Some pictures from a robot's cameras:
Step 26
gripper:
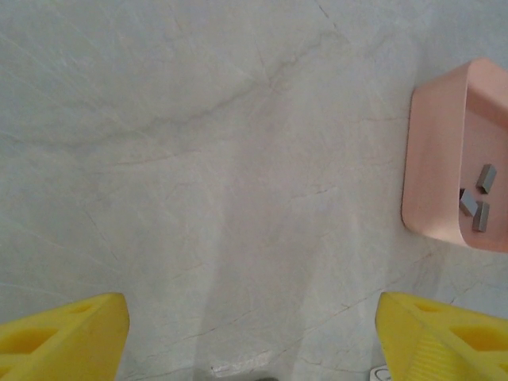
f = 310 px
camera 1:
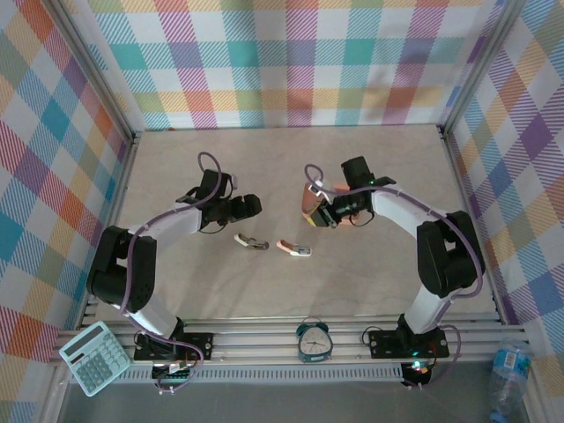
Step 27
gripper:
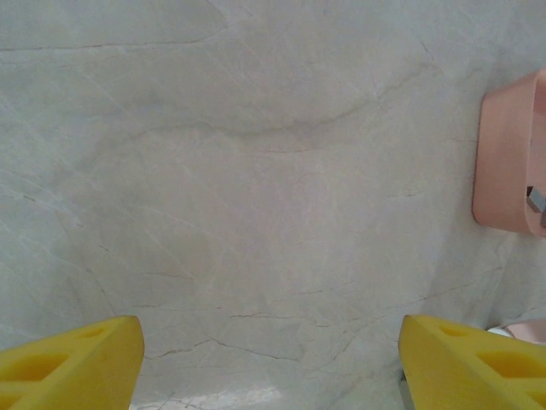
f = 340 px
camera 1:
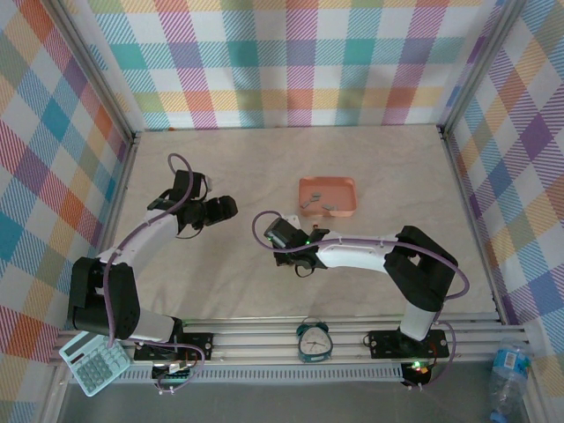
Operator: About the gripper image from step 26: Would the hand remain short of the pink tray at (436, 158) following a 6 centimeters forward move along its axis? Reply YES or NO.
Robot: YES.
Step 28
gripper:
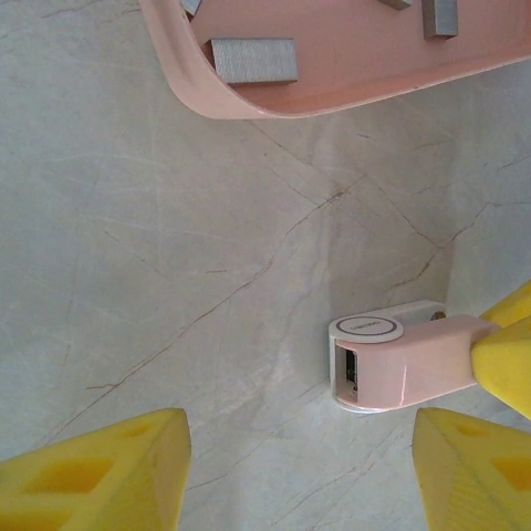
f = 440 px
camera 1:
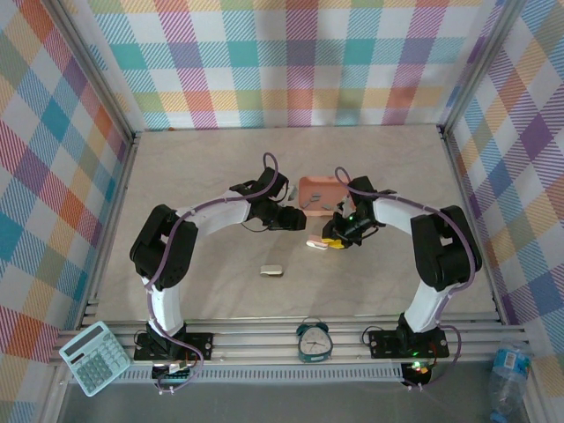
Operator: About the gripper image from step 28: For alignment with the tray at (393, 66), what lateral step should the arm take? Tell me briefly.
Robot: To be in line with the tray at (393, 66), the fingertips should slide 3.4 centimeters right.
